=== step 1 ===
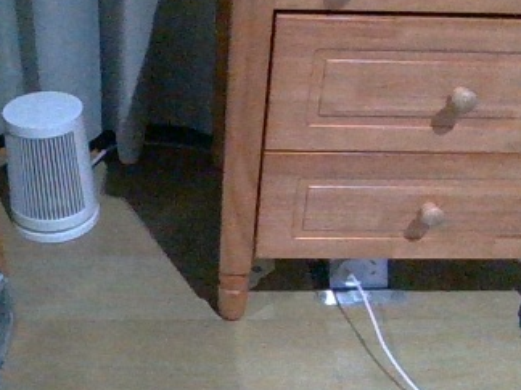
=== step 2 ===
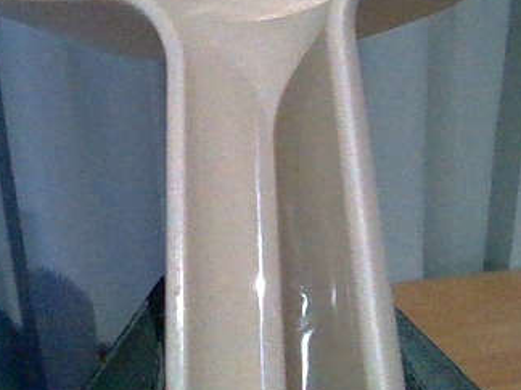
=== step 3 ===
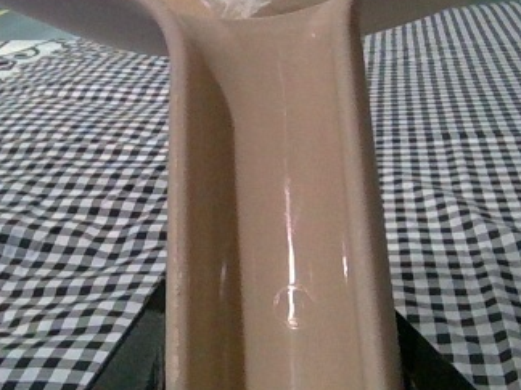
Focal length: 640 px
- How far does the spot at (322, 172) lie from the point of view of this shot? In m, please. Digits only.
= 0.095
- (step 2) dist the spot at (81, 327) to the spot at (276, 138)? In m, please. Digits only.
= 0.616
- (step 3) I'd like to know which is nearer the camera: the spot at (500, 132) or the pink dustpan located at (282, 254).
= pink dustpan located at (282, 254)
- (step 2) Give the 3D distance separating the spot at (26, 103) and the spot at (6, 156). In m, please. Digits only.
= 0.112
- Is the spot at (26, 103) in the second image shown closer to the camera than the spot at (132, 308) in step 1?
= Yes.
